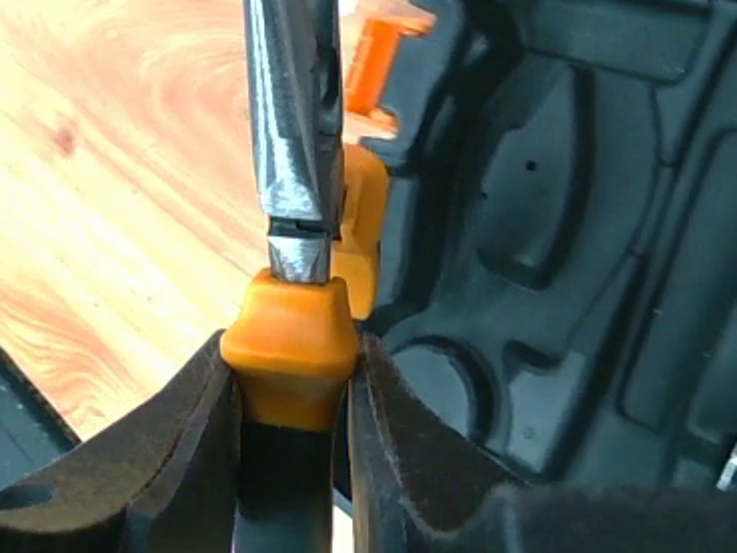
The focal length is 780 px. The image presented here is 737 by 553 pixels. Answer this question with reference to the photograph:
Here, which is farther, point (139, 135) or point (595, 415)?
point (139, 135)

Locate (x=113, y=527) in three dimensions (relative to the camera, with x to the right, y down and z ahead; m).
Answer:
(-0.020, 0.020, 0.061)

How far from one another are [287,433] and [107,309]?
0.25m

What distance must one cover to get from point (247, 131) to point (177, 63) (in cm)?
5.4

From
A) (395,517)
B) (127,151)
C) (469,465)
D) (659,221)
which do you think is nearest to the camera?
(395,517)

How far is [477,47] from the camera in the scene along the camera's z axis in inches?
8.39

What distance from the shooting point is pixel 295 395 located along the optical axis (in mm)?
123

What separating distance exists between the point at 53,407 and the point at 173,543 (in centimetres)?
32.8

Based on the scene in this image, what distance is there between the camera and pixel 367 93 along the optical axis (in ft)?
0.82

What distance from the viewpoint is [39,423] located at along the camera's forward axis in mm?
375

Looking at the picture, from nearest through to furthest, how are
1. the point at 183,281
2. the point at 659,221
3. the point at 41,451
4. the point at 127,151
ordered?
1. the point at 659,221
2. the point at 183,281
3. the point at 127,151
4. the point at 41,451

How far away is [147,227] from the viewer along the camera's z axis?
0.33 m

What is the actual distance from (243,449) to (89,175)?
267 millimetres

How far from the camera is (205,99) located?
0.32 m

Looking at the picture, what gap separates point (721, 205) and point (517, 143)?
53mm

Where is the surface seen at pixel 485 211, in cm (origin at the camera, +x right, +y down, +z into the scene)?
(3.2, -1.8, 21.8)

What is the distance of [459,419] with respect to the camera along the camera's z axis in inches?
8.76

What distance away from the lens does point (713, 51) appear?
195mm

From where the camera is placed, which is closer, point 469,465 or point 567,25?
point 469,465

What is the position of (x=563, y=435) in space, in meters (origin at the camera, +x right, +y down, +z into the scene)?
(0.051, 0.041, 0.207)

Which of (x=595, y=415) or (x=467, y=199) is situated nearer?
(x=595, y=415)

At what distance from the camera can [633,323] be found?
0.20 metres

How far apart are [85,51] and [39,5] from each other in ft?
0.17
